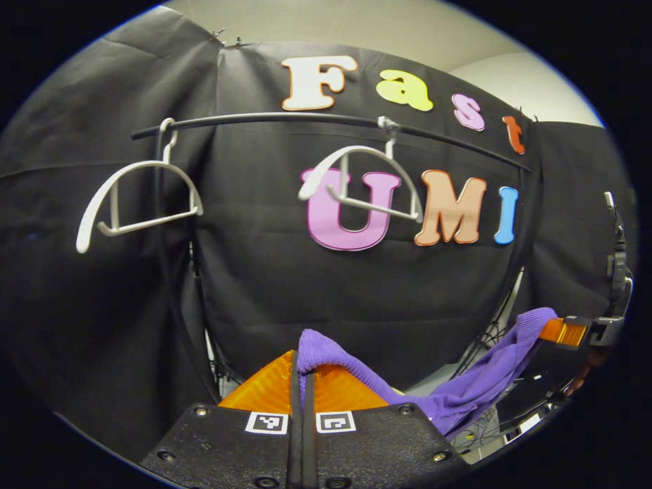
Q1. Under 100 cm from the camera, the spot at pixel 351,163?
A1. Yep.

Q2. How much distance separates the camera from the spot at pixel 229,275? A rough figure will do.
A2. The spot at pixel 229,275 has a depth from the camera of 65 cm.

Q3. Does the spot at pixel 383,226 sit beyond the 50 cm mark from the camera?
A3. Yep.

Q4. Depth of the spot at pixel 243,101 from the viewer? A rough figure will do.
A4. The camera's distance to the spot at pixel 243,101 comes out to 56 cm.

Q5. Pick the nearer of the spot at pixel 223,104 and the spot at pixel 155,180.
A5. Depth-wise, of the spot at pixel 223,104 and the spot at pixel 155,180, the nearer is the spot at pixel 155,180.

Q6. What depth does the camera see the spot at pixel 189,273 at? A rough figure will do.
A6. The spot at pixel 189,273 sits 59 cm from the camera.

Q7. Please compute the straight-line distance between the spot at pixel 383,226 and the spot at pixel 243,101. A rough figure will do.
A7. The Euclidean distance from the spot at pixel 383,226 to the spot at pixel 243,101 measures 66 cm.

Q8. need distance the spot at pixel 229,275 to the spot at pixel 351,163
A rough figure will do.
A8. The estimated distance from the spot at pixel 351,163 to the spot at pixel 229,275 is 55 cm.

